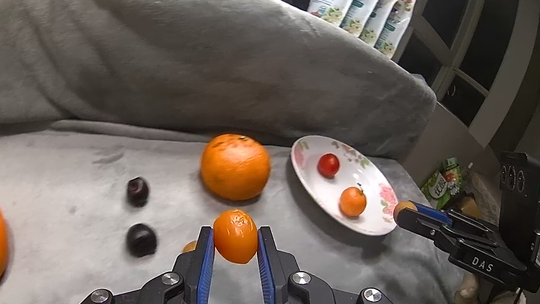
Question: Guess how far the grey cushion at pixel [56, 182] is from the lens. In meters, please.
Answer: 0.187 m

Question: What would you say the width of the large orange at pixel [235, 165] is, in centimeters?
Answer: 6.8 cm

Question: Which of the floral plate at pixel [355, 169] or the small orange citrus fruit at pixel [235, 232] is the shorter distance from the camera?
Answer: The small orange citrus fruit

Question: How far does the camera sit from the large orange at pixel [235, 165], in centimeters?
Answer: 21.5 cm

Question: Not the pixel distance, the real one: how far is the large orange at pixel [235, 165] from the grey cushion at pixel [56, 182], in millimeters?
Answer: 183 mm

